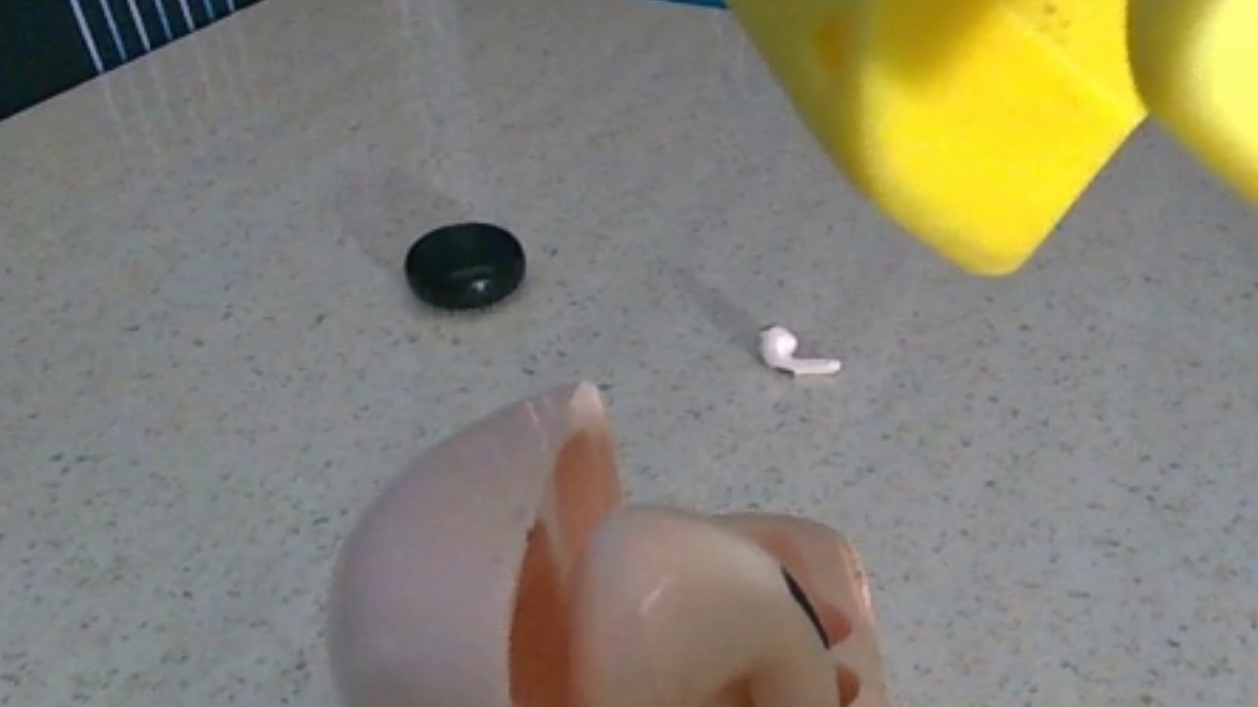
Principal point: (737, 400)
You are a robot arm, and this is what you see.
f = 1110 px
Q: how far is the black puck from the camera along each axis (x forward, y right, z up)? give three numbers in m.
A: (0.445, -0.110, 0.054)
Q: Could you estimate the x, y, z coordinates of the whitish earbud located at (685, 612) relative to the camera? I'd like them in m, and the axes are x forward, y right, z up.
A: (0.068, -0.003, -0.013)
